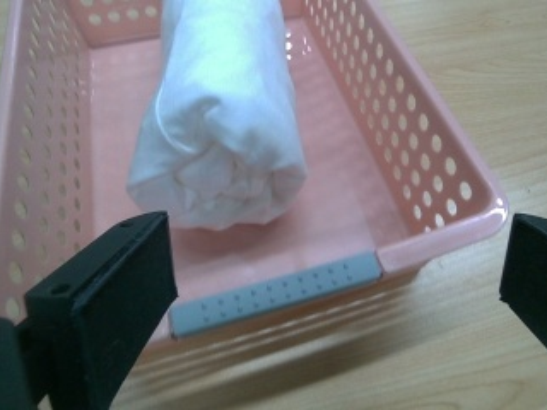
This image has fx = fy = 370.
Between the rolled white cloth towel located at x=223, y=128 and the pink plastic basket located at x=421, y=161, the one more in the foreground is the rolled white cloth towel.
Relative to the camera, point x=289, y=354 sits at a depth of 204 mm.
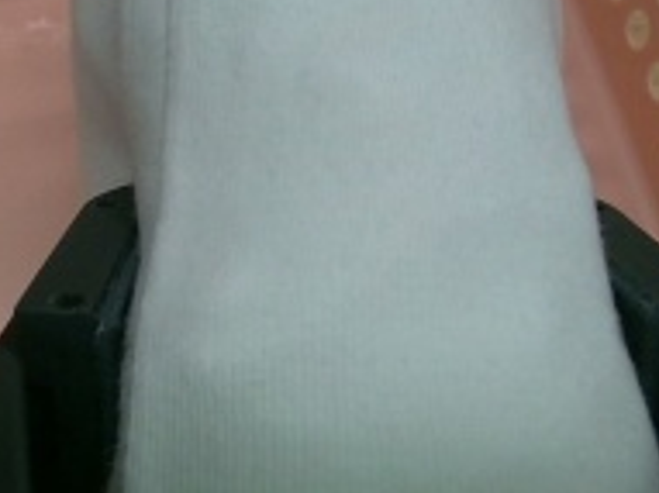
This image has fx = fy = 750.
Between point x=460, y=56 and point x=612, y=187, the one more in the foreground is point x=460, y=56.
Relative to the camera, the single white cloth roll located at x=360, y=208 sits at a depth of 66 mm.
